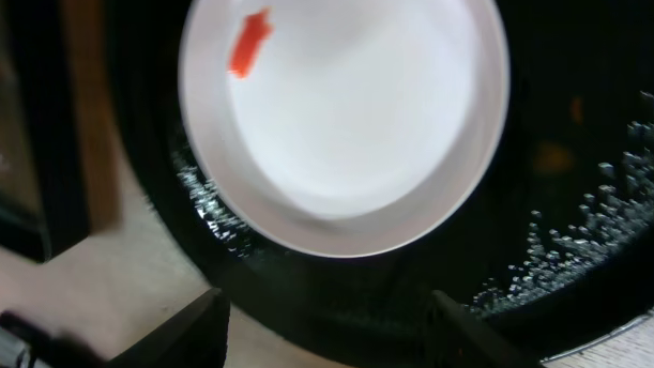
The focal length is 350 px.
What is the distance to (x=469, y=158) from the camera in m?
0.19

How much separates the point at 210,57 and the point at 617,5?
0.21m

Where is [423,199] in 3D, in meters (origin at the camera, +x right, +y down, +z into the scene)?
(0.055, 0.009, 0.200)

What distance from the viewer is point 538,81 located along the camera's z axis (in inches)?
6.62

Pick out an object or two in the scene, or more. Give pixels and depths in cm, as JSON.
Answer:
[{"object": "plate", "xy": [349, 128], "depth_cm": 20.9}]

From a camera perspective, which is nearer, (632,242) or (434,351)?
(434,351)

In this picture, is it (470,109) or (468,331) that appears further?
(470,109)

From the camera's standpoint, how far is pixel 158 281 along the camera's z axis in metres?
0.32

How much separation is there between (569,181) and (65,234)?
0.40 meters

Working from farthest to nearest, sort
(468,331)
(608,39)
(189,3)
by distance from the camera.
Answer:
(189,3), (608,39), (468,331)

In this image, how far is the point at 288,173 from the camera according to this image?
0.23 metres

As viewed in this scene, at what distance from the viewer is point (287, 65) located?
21.3 cm

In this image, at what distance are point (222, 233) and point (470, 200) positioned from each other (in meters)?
0.18

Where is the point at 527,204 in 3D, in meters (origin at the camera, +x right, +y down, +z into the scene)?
(0.106, 0.011, 0.185)

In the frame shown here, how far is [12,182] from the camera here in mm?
371

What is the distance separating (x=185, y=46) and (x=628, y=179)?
254 mm

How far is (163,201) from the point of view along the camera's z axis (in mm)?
272

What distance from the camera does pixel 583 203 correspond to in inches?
6.87
